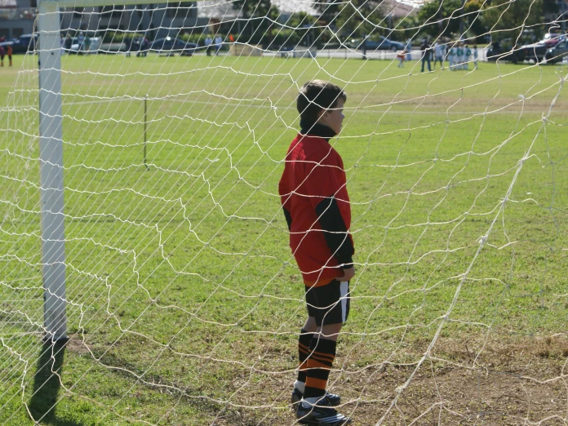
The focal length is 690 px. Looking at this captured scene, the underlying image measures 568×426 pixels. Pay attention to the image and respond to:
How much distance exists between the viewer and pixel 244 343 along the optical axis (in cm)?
407

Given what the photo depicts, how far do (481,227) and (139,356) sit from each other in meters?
3.77

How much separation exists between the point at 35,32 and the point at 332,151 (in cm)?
257

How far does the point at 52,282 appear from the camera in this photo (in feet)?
13.6

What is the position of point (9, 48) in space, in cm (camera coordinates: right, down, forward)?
(-1400, -839, 3534)

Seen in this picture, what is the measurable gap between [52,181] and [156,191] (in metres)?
4.06

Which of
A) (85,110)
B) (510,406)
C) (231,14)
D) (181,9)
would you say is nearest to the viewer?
(510,406)

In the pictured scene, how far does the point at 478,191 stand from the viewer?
7902 mm

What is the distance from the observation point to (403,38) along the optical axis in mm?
6434

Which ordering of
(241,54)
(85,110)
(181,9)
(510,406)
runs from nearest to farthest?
(510,406)
(181,9)
(241,54)
(85,110)

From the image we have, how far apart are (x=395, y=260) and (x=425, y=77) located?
15.5m

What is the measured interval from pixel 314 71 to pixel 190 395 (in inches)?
735

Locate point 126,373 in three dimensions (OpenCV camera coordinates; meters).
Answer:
(-0.85, 0.86, 3.73)

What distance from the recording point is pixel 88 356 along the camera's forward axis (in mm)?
3977

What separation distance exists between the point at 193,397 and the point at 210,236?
310cm

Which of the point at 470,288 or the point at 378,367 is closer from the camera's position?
the point at 378,367

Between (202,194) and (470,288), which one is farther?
(202,194)

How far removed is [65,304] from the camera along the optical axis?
4.14 m

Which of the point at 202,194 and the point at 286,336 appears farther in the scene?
the point at 202,194

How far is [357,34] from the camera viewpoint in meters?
10.2

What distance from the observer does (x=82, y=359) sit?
155 inches

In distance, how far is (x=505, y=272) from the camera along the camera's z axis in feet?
17.0

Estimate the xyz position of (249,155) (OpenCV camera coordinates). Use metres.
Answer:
(-0.54, -0.89, 10.77)
